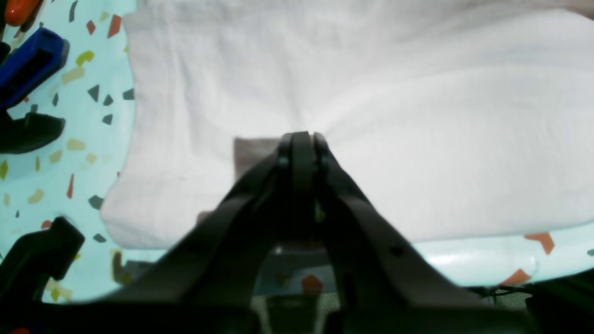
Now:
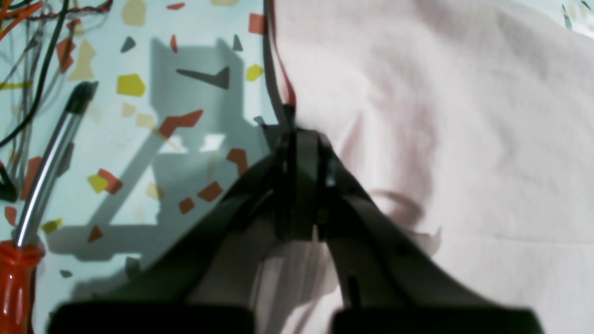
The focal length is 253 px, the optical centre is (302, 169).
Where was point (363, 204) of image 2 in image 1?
on the gripper
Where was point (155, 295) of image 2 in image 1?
on the gripper
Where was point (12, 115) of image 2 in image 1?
out of view
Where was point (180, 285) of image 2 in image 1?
on the gripper
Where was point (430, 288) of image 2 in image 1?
on the gripper
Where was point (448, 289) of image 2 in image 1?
on the gripper
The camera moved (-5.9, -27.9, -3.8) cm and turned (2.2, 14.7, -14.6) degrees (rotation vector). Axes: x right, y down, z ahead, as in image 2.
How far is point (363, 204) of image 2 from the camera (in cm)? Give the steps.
In image 1: it moves with the camera, so can't triangulate
Depth by eye ≈ 7.8 cm
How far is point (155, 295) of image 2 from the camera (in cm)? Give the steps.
In image 1: it moves with the camera, so can't triangulate
Depth by eye ≈ 5.0 cm
